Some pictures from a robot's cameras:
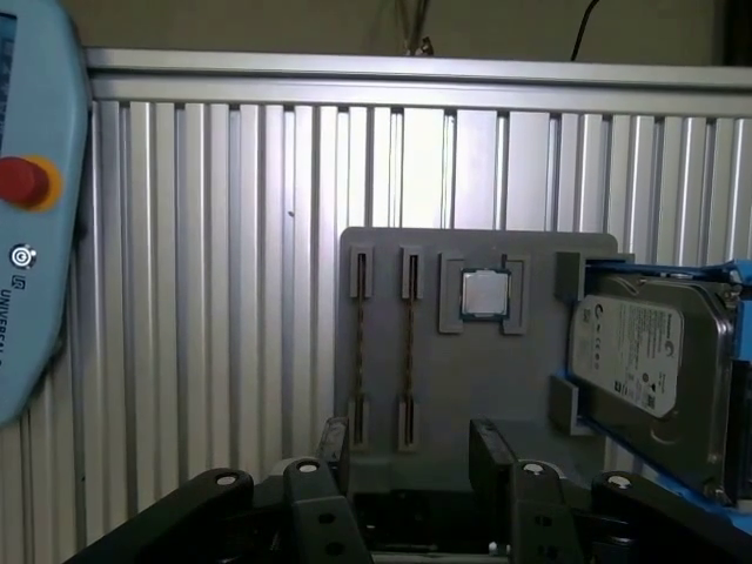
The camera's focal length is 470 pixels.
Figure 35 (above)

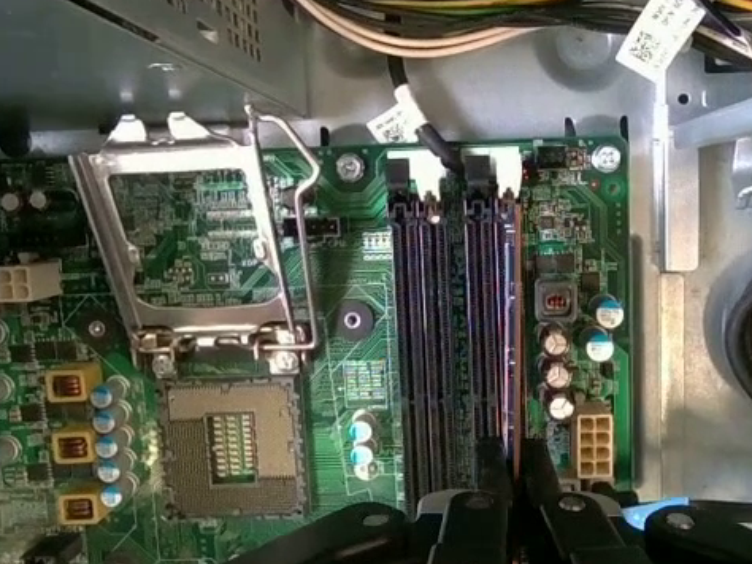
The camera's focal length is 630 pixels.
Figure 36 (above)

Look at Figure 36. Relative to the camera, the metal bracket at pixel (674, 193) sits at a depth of 18.2 cm.
